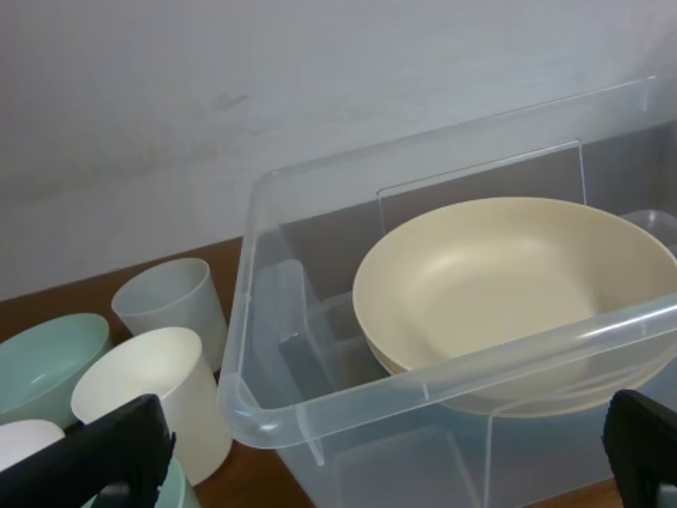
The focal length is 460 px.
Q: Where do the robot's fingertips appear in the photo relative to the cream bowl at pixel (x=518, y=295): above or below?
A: Below.
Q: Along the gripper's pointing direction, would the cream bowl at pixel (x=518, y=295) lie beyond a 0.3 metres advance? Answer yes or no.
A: No.
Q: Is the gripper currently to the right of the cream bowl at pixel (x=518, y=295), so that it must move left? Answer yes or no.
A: No.
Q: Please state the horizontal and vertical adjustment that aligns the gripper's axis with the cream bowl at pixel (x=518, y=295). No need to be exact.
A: 0.10 metres right, 0.11 metres down.
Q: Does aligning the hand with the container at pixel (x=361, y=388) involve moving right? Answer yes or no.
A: No.
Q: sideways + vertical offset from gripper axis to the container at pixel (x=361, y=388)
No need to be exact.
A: 0.01 metres left, 0.04 metres down.
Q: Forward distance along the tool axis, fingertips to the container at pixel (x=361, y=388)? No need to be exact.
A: 0.06 metres.
